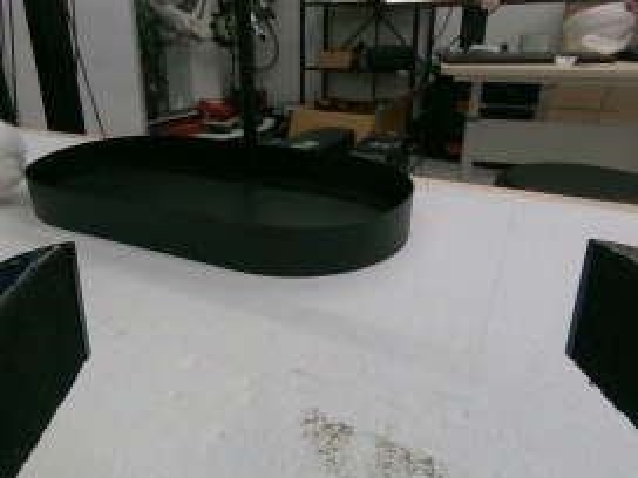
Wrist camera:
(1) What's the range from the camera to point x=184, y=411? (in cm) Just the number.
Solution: 18.4
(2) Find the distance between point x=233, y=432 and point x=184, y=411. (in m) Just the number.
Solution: 0.022
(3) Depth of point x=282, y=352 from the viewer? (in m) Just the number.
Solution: 0.219
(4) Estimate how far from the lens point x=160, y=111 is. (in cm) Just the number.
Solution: 302.1
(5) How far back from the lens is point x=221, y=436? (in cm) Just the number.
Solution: 17.3
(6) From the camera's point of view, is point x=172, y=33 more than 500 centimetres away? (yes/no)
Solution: No.
